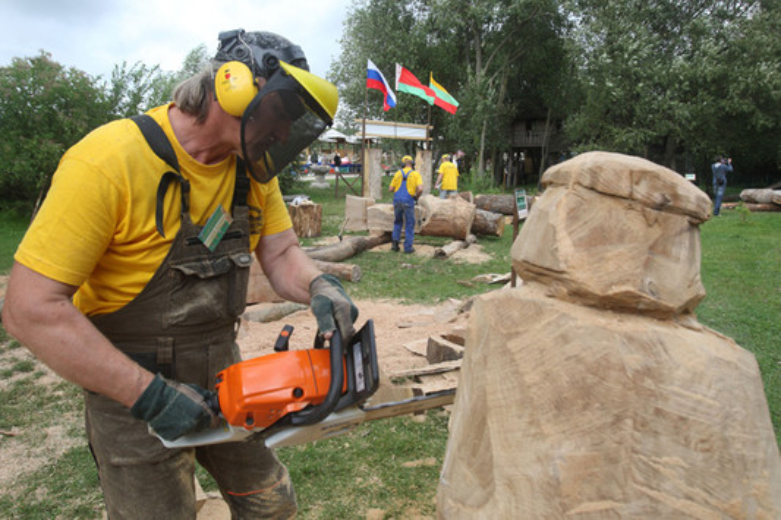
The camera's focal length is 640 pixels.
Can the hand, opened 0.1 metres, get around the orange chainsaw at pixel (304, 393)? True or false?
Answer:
False
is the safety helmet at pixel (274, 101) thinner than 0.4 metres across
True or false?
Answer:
True
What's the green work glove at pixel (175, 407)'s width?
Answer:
0.11 metres
